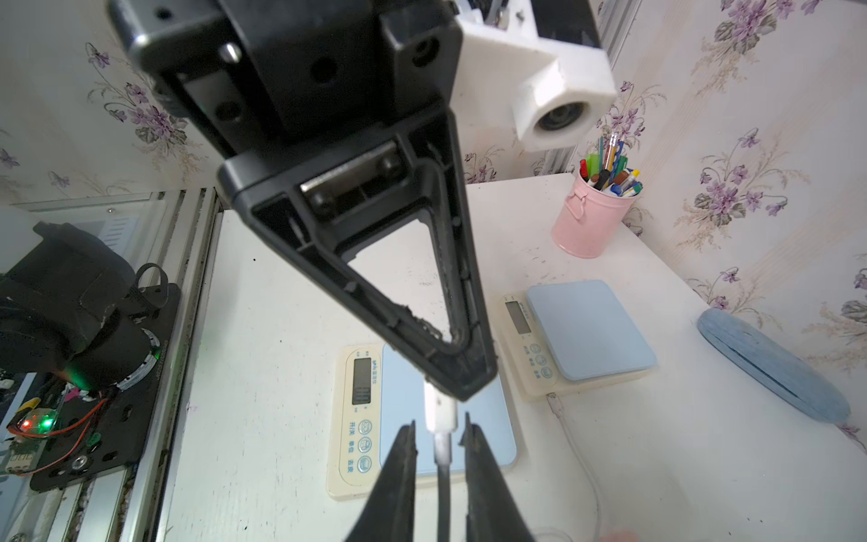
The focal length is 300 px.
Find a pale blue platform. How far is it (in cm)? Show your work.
Position in the image: (597, 343)
Opposite edges: (570, 283), (612, 374)
Size in the image = sqrt((612 - 570)^2 + (374 - 283)^2) = 100 px
Real size: about 12.1 cm
Distance = focal length * real size / size in the image = 300 * 12.1 / 100 = 36.3 cm
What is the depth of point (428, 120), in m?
0.086
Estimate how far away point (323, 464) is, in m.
0.281
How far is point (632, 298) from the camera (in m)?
0.468
